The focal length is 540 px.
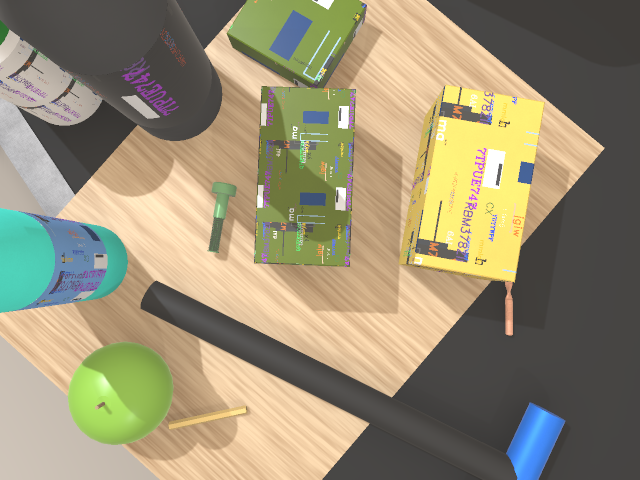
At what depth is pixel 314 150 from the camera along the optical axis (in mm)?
356

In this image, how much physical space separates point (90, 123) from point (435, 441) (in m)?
0.366

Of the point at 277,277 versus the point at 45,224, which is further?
the point at 277,277

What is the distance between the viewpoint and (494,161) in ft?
1.151

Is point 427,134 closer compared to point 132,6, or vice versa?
point 132,6

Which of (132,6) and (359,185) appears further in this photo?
(359,185)

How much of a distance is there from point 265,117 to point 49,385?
74.6 cm

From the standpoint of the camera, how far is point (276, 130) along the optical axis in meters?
0.357

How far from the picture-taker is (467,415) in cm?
42.1

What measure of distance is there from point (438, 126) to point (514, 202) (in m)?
0.070

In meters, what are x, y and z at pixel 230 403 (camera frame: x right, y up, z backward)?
(-0.071, -0.129, -0.424)

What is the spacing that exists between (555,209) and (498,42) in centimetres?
14.2

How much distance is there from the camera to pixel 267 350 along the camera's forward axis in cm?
40.1

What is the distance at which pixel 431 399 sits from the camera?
42.2 cm

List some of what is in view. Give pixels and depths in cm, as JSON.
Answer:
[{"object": "box", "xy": [298, 36], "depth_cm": 40.9}]

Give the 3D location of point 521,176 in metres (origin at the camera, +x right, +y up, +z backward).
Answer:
(0.131, 0.041, -0.350)

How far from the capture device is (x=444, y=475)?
1.375 feet

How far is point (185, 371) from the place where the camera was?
42.6 centimetres
